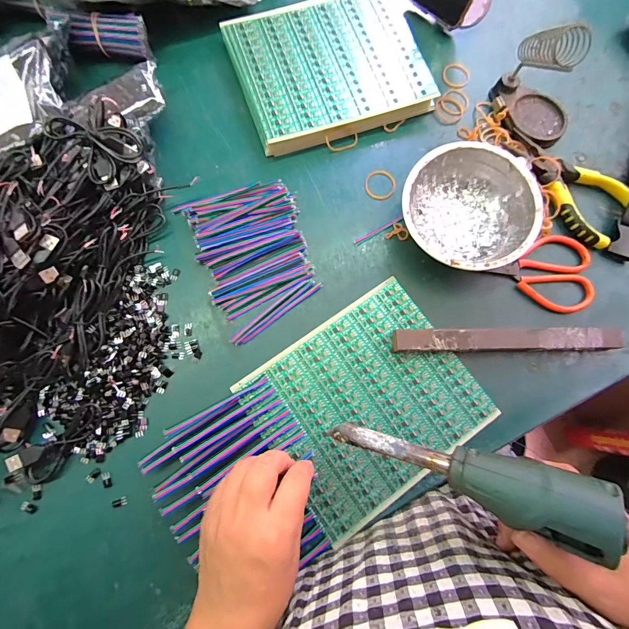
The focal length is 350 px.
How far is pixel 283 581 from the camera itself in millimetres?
228

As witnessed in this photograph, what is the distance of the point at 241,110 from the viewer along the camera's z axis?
15.40 inches

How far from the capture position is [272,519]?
0.23 metres

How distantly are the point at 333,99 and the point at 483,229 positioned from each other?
0.21 m

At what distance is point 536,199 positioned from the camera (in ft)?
1.08

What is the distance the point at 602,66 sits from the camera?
16.49 inches

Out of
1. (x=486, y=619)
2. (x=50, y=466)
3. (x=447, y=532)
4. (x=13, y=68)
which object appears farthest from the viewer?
(x=13, y=68)

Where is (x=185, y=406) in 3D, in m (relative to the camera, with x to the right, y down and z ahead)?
(-0.118, 0.084, 0.317)

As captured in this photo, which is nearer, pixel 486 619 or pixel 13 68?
pixel 486 619

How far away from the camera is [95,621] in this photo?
274 millimetres

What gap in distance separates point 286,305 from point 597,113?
429 millimetres

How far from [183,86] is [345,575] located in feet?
1.65

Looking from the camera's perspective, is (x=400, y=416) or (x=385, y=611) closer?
(x=385, y=611)

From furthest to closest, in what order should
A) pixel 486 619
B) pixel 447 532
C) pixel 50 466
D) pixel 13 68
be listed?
pixel 13 68
pixel 50 466
pixel 447 532
pixel 486 619

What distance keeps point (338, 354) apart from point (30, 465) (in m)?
0.28

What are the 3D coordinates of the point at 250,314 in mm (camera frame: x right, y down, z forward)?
(-62, 0, 339)

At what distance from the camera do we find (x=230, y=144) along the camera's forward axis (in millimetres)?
382

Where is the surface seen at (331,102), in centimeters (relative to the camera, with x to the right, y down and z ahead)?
(1.8, -22.8, 37.1)

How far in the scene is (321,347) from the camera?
0.33 m

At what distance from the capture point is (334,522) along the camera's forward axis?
11.65 inches

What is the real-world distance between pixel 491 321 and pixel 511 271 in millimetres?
57

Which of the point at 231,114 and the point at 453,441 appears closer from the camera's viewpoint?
the point at 453,441

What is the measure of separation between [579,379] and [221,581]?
1.161ft
